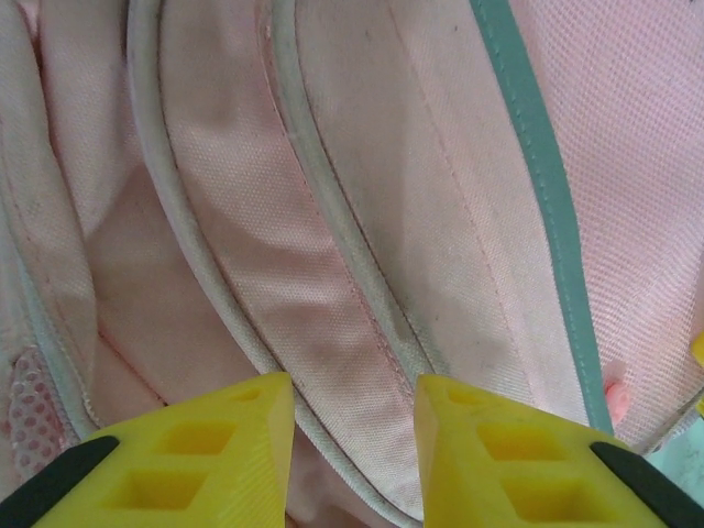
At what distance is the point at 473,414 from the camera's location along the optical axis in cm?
7.3

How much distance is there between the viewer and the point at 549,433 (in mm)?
67

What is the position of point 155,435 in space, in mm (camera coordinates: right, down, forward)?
(-30, 27, 66)

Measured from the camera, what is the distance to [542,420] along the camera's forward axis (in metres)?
0.070

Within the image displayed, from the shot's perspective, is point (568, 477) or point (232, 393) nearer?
point (568, 477)

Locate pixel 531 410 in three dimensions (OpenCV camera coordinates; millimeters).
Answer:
(31, 26, 74)

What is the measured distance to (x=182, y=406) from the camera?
2.96 inches

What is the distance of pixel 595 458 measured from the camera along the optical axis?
0.198 ft

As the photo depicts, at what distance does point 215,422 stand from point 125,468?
0.015 m

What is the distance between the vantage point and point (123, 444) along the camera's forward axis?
6.3cm

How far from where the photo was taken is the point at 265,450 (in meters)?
0.075

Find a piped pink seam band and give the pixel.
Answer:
(329, 331)

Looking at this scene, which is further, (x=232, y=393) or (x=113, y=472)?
(x=232, y=393)

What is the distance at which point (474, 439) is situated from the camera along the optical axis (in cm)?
6.5

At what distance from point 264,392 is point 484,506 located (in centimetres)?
4.3

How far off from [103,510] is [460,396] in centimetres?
5.7

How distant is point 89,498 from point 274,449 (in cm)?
3.5
